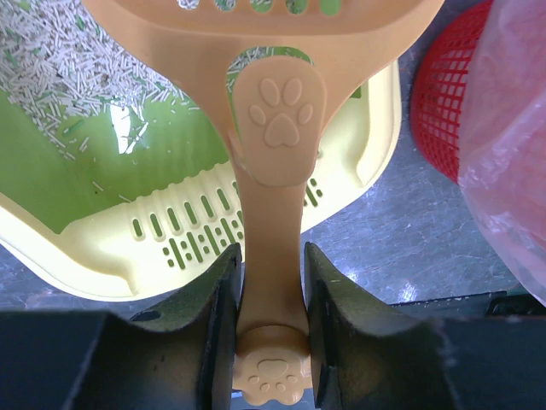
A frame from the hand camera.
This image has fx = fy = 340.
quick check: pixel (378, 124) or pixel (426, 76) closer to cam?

pixel (378, 124)

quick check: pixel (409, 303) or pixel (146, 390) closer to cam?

pixel (146, 390)

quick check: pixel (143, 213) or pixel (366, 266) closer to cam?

pixel (143, 213)

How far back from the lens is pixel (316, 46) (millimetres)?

85 mm

